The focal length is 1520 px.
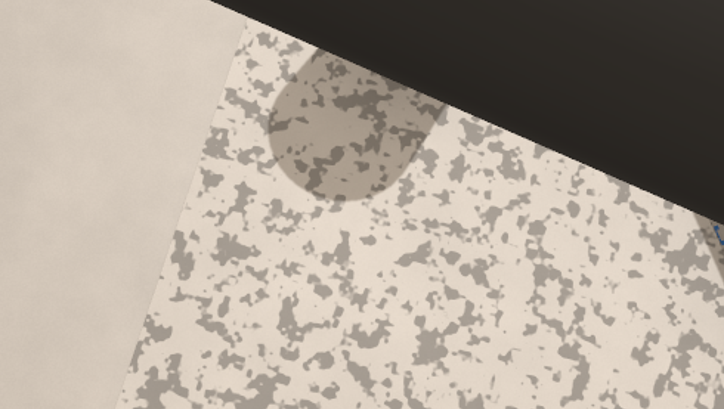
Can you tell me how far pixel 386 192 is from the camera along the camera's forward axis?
600 millimetres

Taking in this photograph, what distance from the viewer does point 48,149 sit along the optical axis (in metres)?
0.59

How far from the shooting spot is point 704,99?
0.670ft

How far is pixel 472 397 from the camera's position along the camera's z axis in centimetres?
57.5

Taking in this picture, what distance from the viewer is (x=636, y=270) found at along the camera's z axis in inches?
23.75

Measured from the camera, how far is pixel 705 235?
61.3 cm
